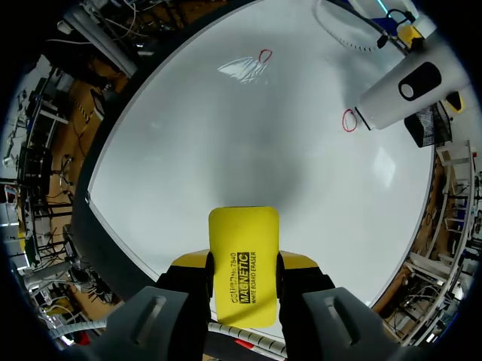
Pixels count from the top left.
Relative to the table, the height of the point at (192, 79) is 0.000 meters.
